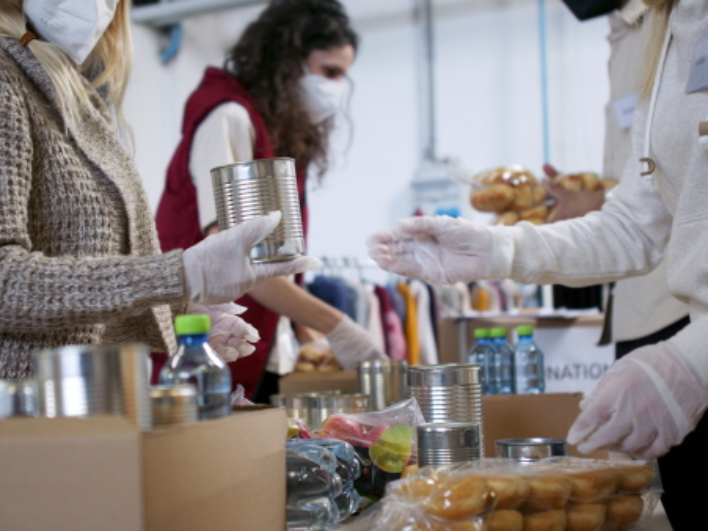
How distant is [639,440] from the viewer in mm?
1034

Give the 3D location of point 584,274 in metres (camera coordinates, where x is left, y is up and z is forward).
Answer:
(-0.38, -0.01, 1.49)

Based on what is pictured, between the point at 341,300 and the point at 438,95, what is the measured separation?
74.6 inches

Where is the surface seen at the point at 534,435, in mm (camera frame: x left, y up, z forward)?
(-339, -320, 1715)

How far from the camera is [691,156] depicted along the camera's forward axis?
1.25 m

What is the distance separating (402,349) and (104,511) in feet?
13.7

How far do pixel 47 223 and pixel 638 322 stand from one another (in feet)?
4.87

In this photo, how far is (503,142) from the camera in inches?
227

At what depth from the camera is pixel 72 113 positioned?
1.35 meters

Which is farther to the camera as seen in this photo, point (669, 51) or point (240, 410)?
point (669, 51)

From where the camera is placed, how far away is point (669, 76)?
1371 millimetres

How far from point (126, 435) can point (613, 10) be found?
2243 mm

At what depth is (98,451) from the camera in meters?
0.71

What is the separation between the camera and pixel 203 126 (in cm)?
241

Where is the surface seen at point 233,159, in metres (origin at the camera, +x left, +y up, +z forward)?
(0.32, 0.28, 2.39)

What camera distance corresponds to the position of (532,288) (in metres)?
5.39

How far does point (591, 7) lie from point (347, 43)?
2.46 feet

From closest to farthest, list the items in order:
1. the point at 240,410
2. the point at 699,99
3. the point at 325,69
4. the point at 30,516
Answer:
1. the point at 30,516
2. the point at 240,410
3. the point at 699,99
4. the point at 325,69

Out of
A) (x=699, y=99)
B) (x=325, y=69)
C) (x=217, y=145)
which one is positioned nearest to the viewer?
(x=699, y=99)

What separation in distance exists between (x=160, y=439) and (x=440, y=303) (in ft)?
14.4

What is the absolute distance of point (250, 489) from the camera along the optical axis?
93 centimetres

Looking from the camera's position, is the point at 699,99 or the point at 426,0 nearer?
the point at 699,99
